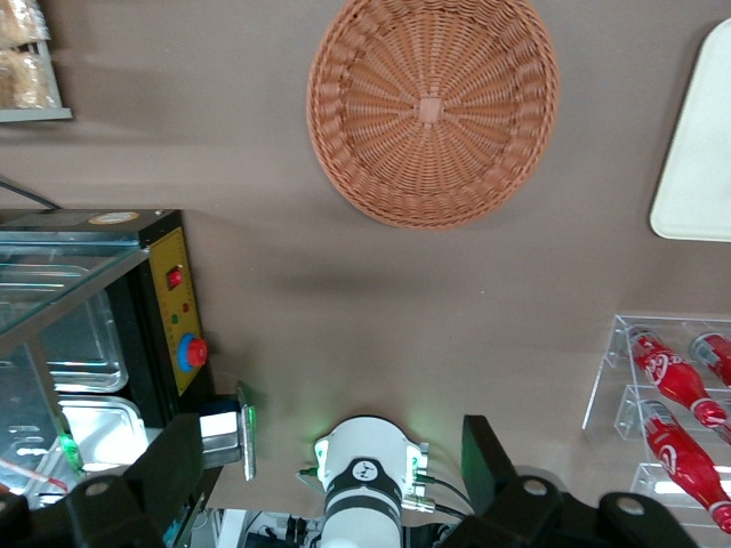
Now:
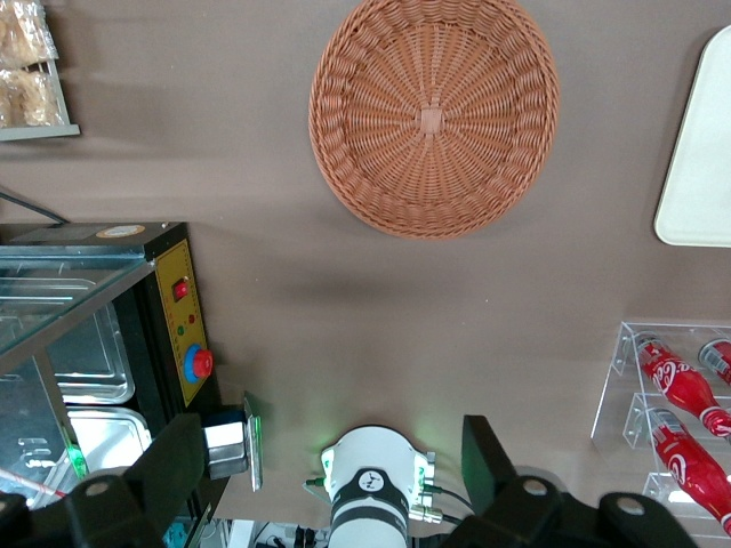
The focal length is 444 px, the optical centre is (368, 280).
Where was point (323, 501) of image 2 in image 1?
[317, 491]
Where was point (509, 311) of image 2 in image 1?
[505, 302]
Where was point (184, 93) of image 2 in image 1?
[179, 77]
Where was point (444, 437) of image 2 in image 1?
[438, 428]
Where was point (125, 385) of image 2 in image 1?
[118, 373]
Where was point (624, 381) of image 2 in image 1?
[616, 374]
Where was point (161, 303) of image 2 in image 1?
[155, 291]
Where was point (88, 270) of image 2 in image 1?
[80, 256]
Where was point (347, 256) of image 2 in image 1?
[343, 246]
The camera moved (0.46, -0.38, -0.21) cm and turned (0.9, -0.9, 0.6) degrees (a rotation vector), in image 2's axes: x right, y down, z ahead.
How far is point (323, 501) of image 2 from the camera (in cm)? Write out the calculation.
Same point in image 1: (317, 491)
Lens distortion: small
Without the rotation = (317, 491) rotated by (-0.9, 0.9, -0.6) degrees = (326, 500)
Disparity in x = 326 - 323 = 3 px, too small to triangulate
Depth ≈ 85.2 cm
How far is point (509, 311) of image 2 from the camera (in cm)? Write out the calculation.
Same point in image 1: (505, 302)
Lens distortion: small
Without the rotation = (505, 302) rotated by (-0.9, 0.9, -0.6) degrees = (513, 308)
Disparity in x = 513 - 509 = 4 px, too small to triangulate
Depth ≈ 67.0 cm
